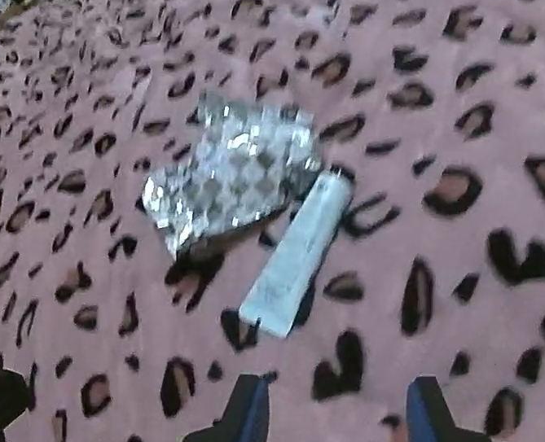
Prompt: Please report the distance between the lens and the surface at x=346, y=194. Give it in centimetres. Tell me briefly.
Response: Looks like 30.9 cm.

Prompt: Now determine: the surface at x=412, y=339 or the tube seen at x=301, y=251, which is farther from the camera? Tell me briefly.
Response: The more distant is the tube seen at x=301, y=251.

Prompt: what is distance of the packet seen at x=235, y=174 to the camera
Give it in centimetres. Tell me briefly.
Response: Estimated at 33.0 cm.

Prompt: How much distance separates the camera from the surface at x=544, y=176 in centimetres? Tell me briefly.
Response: Maybe 25.9 cm.

